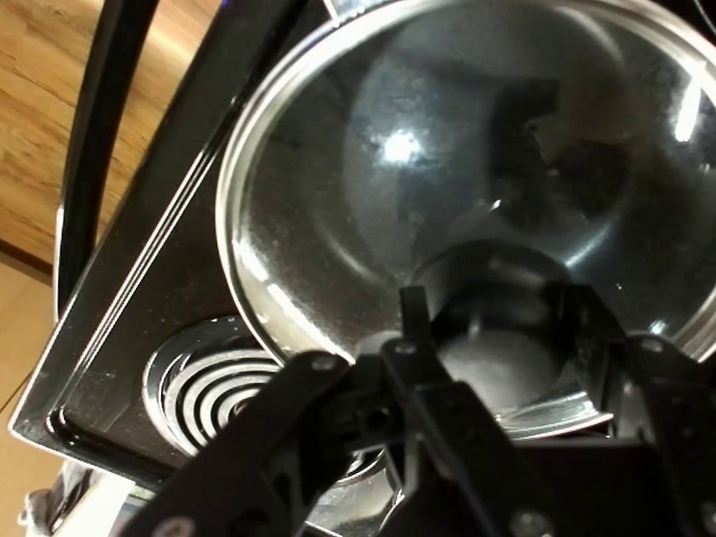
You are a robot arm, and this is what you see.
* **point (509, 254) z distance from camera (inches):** 6.4
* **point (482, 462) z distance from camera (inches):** 3.2
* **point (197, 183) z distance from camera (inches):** 11.3
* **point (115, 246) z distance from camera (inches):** 12.4
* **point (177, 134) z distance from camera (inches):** 10.7
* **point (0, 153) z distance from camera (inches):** 54.0
